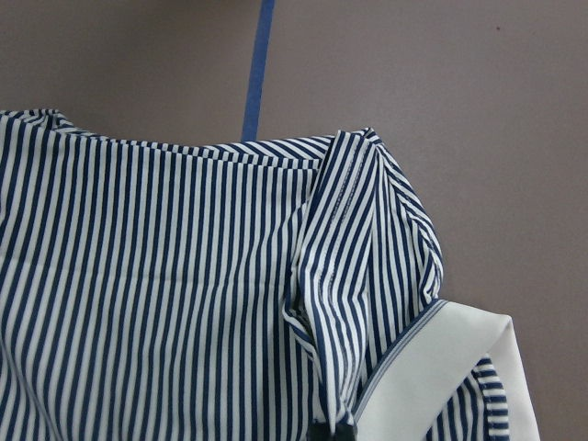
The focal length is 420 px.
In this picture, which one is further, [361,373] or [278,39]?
[278,39]

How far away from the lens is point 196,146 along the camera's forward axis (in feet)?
0.917

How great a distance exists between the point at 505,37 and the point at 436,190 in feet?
0.520

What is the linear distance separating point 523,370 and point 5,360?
0.274 metres

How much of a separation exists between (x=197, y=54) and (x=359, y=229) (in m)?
0.174

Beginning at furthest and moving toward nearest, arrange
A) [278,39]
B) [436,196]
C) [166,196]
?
[278,39], [436,196], [166,196]

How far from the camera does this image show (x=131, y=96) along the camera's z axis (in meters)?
0.289

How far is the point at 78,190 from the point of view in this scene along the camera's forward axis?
0.816ft

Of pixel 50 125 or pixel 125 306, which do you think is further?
pixel 50 125

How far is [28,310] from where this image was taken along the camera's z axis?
0.219m

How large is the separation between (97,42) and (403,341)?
0.939ft

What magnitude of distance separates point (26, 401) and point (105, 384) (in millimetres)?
40

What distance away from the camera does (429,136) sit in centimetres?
29.9

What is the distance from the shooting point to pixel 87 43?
0.301 m

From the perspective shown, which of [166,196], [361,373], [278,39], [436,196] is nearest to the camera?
[361,373]

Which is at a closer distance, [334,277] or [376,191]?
[334,277]

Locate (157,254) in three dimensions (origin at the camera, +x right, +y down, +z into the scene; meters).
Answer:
(-0.079, 0.020, 0.243)

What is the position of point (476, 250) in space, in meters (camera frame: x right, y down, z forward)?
(0.115, 0.020, 0.270)

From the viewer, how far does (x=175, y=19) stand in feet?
1.040

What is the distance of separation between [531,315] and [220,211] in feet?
0.652

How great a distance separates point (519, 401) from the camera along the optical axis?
0.226 meters

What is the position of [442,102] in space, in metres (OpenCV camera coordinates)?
(0.108, -0.085, 0.311)

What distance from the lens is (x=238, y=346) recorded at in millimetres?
228
